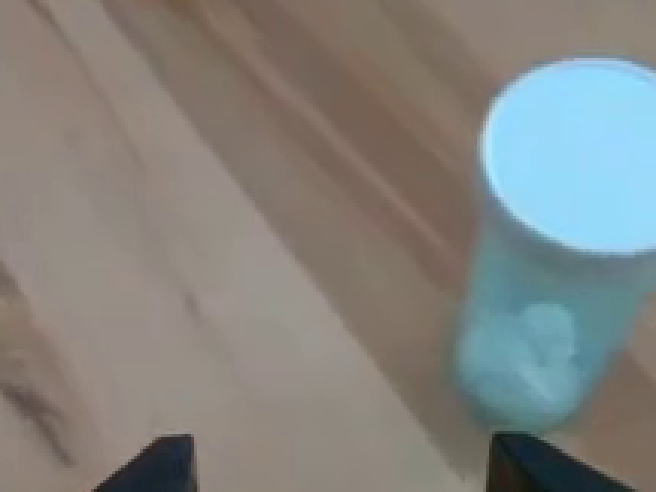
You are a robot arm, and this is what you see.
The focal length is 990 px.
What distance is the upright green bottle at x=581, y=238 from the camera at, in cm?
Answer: It's roughly 10.8 centimetres from the lens.
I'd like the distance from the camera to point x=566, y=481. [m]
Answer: 0.092 metres from the camera.
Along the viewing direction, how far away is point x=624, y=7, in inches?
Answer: Roughly 7.9 inches from the viewpoint.
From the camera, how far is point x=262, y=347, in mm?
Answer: The camera is 167 millimetres from point x=262, y=347.
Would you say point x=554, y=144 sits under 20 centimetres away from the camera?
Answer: Yes.
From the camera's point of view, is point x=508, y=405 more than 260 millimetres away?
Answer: No.
